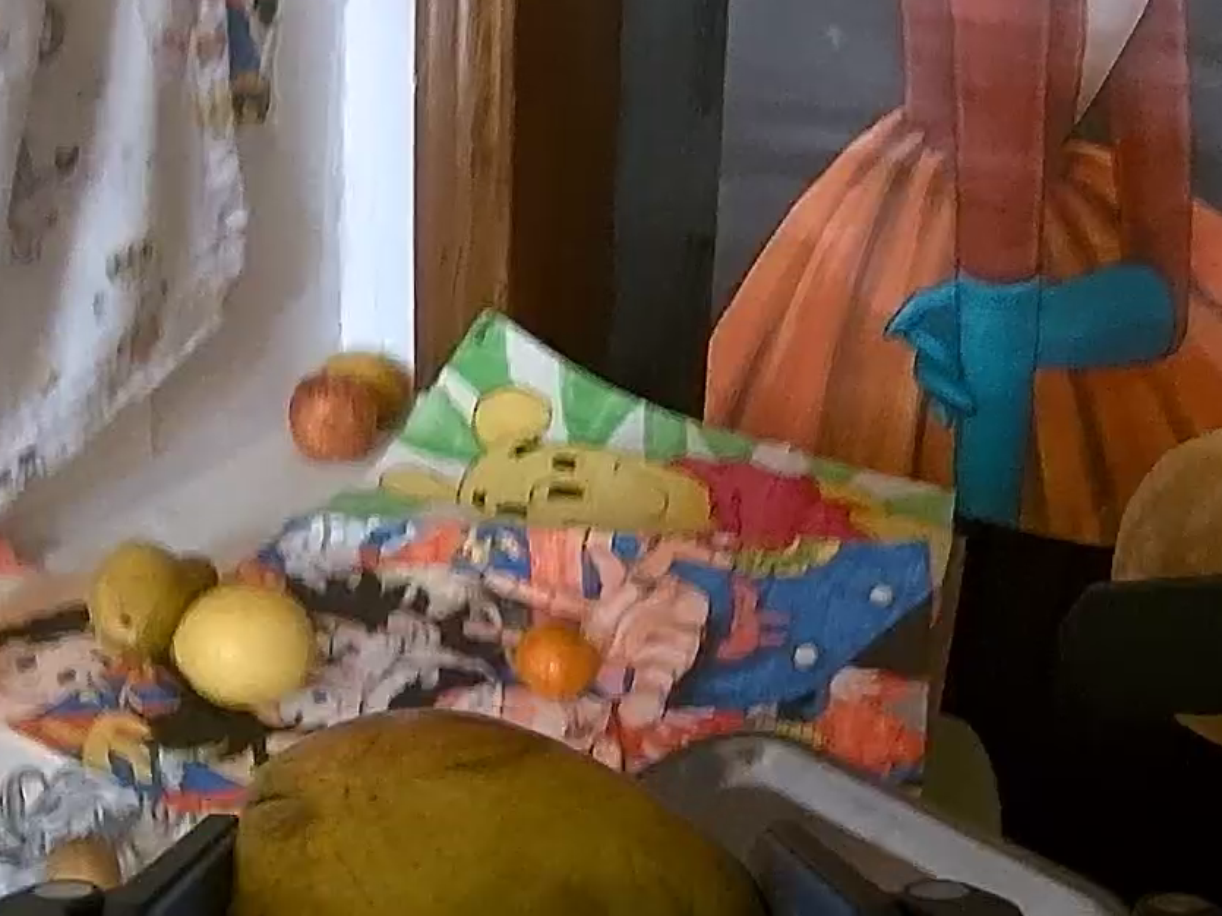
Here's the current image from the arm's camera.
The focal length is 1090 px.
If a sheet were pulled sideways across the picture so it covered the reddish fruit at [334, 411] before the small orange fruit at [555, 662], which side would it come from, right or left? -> left
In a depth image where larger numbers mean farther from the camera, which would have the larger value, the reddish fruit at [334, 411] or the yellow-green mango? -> the reddish fruit
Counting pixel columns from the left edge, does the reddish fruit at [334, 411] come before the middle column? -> yes
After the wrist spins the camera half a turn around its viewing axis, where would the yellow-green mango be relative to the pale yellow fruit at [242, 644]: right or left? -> left
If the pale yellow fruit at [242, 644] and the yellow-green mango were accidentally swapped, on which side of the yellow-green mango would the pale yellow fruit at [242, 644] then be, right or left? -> right
